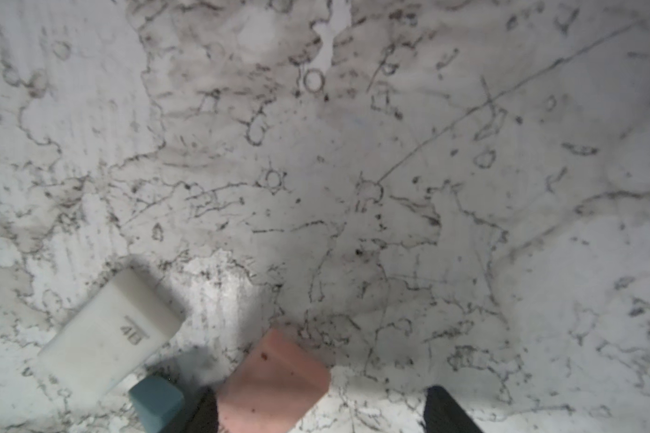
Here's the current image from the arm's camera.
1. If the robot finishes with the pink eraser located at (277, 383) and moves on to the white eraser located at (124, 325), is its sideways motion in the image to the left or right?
left
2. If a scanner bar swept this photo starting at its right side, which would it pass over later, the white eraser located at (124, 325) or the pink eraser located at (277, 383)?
the white eraser
